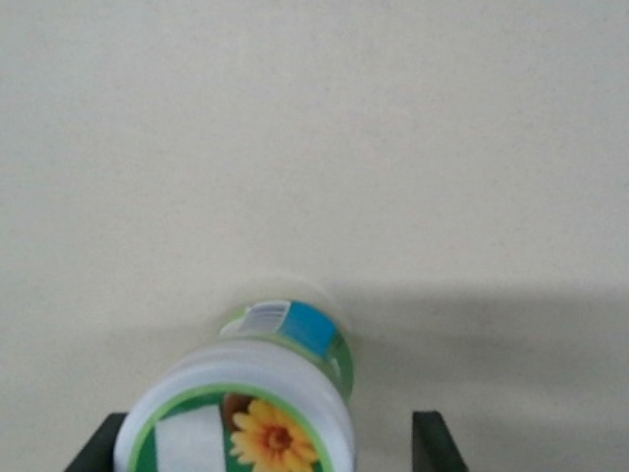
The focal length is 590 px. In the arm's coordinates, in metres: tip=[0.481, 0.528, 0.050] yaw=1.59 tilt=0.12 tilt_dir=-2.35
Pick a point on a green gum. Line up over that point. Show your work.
Green gum: at (245, 468)
Spot straight below the gripper: (277, 426)
Error right in the image ≈ -0.002 m
Error up in the image ≈ 0.004 m
Image right, in the arm's axes = (cos(yaw), sin(yaw)) = (cos(1.59), sin(1.59)) = (-0.019, 1.000)
Image up, in the arm's axes = (-sin(yaw), cos(yaw)) = (-1.000, -0.019)
Move = error right × image right + error up × image up = -0.002 × (-0.019, 1.000) + 0.004 × (-1.000, -0.019) = (-0.004, -0.002) m
New position = tip + move = (0.481, 0.528) + (-0.004, -0.002) = (0.477, 0.526) m
Distance to move = √((-0.004)² + (-0.002)²) = 0.004 m
Lined up before moving (within 0.02 m)? 0.004 < 0.02, so yes
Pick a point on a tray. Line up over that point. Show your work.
Tray: at (52, 165)
Spot straight below the gripper: (277, 426)
Error right in the image ≈ -0.092 m
Error up in the image ≈ 0.075 m
Image right, in the arm's axes = (cos(yaw), sin(yaw)) = (cos(1.59), sin(1.59)) = (-0.019, 1.000)
Image up, in the arm's axes = (-sin(yaw), cos(yaw)) = (-1.000, -0.019)
Move = error right × image right + error up × image up = -0.092 × (-0.019, 1.000) + 0.075 × (-1.000, -0.019) = (-0.073, -0.093) m
New position = tip + move = (0.481, 0.528) + (-0.073, -0.093) = (0.408, 0.435) m
Distance to move = √((-0.073)² + (-0.093)²) = 0.118 m
Lined up before moving (within 0.02 m)? 0.118 ≥ 0.02, so no
